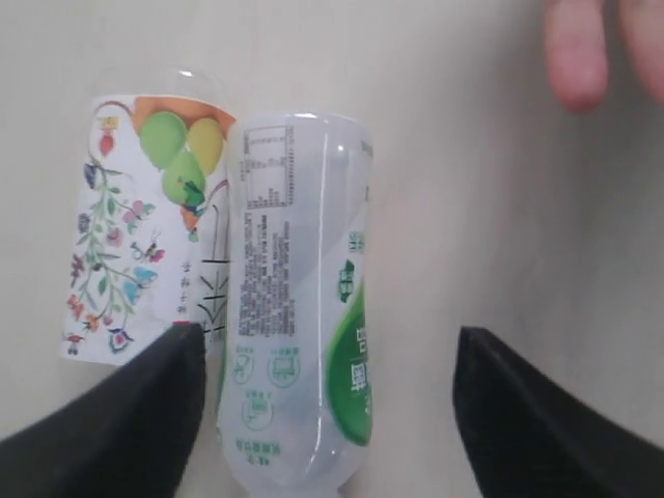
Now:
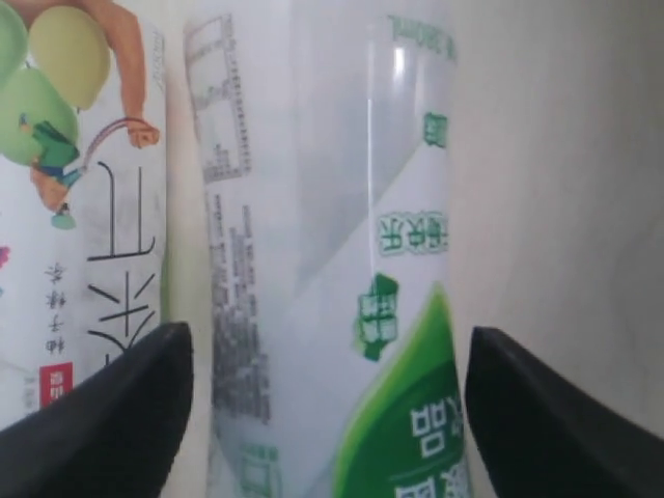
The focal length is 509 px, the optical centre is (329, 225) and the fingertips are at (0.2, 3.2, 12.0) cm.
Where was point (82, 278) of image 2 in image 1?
[198, 271]
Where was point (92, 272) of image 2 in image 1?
[203, 269]
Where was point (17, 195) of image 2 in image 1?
[172, 221]
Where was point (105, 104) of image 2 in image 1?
[218, 171]
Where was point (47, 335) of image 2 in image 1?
[178, 303]
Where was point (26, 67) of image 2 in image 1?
[184, 151]
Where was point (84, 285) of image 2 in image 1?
[199, 276]
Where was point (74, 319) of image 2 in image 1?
[192, 295]
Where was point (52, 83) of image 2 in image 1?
[196, 159]
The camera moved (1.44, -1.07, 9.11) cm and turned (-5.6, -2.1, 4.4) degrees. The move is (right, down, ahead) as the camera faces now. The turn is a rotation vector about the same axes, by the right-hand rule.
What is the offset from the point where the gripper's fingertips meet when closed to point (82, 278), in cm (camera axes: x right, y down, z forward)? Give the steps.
Same point in image 1: (198, 271)
Lens distortion: small
With the camera's turn undone = (198, 271) rotated by (5.6, 2.1, -4.4) degrees = (220, 230)
Shift in x = 220 - 82 = 138 px
Pixels from centre = 220 - 329 = -109 px
Depth = (focal length * move right - pixels from centre * move ahead) / shift = (509 * 1.44 - (-109) * 9.11) / 138 = (732.96 - (-992.99)) / 138 = 1725.95 / 138 = 12.5 cm
Right of the camera = (x - centre x) * depth / focal length = (82 - 329) * 12.5 / 509 = -6.1 cm
Down from the camera = (y - centre y) * depth / focal length = (278 - 225) * 12.5 / 509 = 1.3 cm
Offset = (right, down, depth) - fingertips = (-6.1, 1.3, 12.5) - (0.2, 3.2, 12.0) = (-6.3, -1.9, 0.5) cm
Between the fingers? no
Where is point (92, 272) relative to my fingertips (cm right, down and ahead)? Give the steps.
Same point in image 1: (203, 269)
Lens distortion: small
With the camera's turn undone = (203, 269) rotated by (5.6, 2.1, -4.4) degrees = (225, 228)
Shift in x = 225 - 92 = 133 px
Pixels from centre = 225 - 329 = -104 px
Depth = (focal length * move right - pixels from centre * move ahead) / shift = (509 * 1.44 - (-104) * 9.11) / 133 = (732.96 - (-947.44)) / 133 = 1680.4 / 133 = 12.6 cm
Right of the camera = (x - centre x) * depth / focal length = (92 - 329) * 12.6 / 509 = -5.9 cm
Down from the camera = (y - centre y) * depth / focal length = (272 - 225) * 12.6 / 509 = 1.2 cm
Offset = (right, down, depth) - fingertips = (-5.9, 1.2, 12.6) - (0.2, 3.2, 12.0) = (-6.1, -2.0, 0.6) cm
Between the fingers? no
